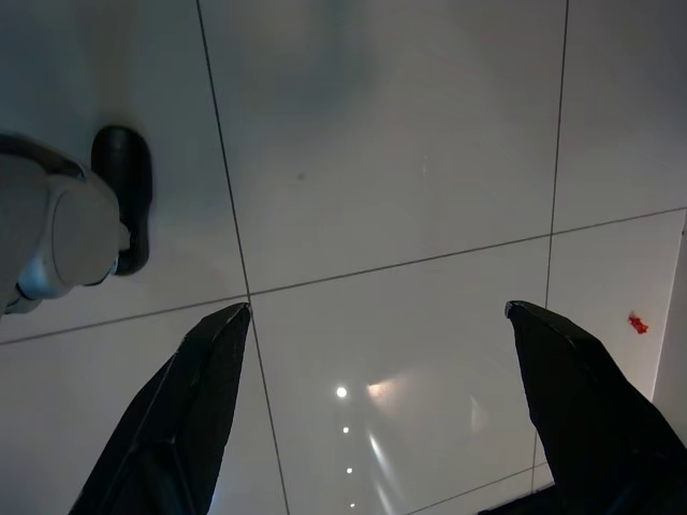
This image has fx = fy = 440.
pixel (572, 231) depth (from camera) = 0.794m
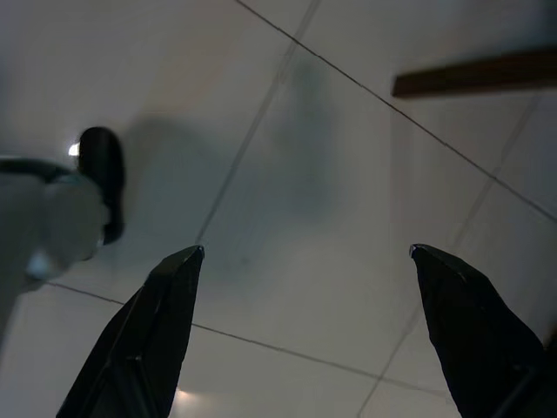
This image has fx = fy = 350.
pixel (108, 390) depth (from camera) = 0.063m
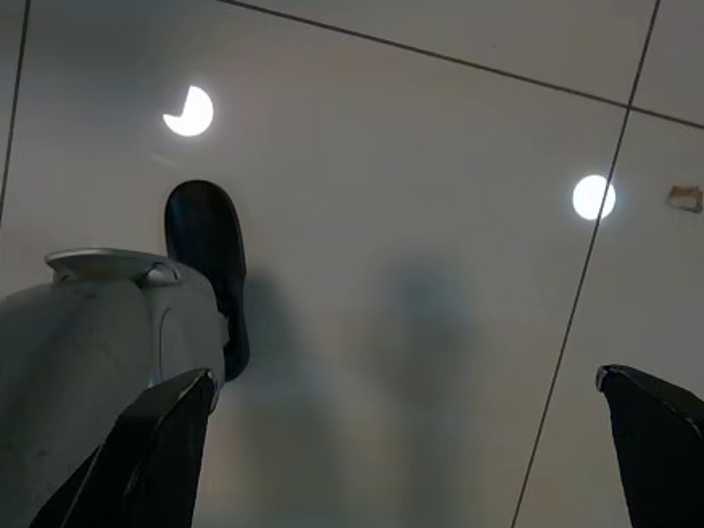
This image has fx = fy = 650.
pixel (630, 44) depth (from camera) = 0.633m
